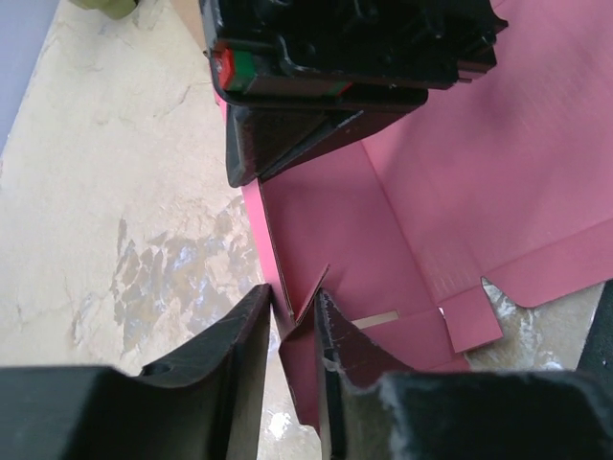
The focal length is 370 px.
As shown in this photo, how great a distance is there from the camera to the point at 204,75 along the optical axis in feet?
1.018

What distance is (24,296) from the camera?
402mm

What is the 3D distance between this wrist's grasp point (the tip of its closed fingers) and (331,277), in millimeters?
18

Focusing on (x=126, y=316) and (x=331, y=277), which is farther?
(x=126, y=316)

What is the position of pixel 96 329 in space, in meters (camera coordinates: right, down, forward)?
(-0.186, 0.082, 0.317)

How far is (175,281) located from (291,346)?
0.569ft

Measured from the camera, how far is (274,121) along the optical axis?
96 millimetres

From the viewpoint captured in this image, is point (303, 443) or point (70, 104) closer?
point (303, 443)

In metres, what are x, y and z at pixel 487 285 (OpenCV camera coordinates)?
(0.078, 0.023, 0.165)

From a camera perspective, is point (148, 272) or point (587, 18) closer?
point (587, 18)

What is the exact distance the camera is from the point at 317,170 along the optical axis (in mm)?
188

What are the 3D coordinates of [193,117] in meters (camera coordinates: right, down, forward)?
(-0.098, -0.095, 0.306)

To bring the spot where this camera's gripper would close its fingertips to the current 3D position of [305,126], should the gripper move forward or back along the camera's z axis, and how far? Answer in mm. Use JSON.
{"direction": "back", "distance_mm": 43}

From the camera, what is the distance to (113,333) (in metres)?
0.303

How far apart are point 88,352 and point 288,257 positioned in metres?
0.263

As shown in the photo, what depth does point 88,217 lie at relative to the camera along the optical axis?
0.364m

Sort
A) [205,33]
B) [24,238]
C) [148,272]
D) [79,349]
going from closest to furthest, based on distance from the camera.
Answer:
[205,33], [148,272], [79,349], [24,238]

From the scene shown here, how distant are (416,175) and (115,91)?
1.137ft

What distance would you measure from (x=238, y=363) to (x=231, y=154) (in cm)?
9.0

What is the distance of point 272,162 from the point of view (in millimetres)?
133

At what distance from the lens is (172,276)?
0.914 feet

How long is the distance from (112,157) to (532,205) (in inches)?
14.15

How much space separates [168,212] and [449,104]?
220mm

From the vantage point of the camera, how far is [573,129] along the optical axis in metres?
0.160

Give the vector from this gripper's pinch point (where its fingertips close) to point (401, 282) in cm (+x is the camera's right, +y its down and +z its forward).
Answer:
(4.9, -0.2, 2.4)

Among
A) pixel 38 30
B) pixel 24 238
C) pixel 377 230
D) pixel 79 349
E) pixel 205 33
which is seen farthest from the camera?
pixel 38 30

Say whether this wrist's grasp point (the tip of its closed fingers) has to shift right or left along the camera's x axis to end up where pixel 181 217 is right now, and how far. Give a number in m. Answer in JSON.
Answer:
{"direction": "left", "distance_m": 0.093}
